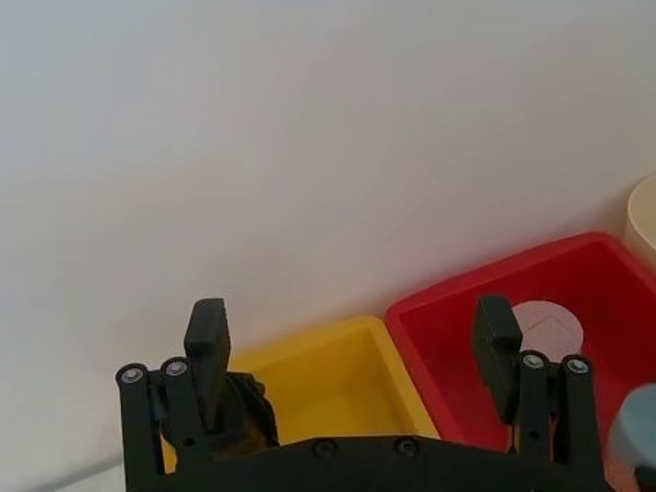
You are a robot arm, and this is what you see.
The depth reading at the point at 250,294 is 357 millimeters.
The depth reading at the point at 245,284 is 350 millimeters.
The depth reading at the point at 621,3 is 348 millimeters.
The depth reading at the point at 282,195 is 326 millimeters.
